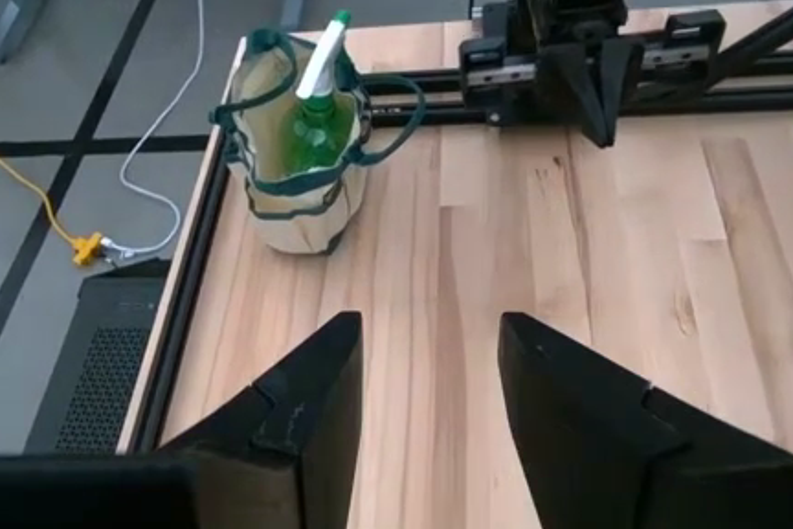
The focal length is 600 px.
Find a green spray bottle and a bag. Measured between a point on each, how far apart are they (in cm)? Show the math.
Green spray bottle: pixel (316, 123), depth ≈ 59.9 cm
Bag: pixel (305, 204), depth ≈ 52.5 cm
Difference across the image ≈ 8.6 cm
Depth difference = 59.9 - 52.5 = 7.4 cm
Total distance = √(difference across the image² + depth difference²) = √(8.6² + 7.4²) = 11.3 cm
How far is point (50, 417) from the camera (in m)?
0.745
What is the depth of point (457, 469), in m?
0.490
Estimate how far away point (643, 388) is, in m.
0.074
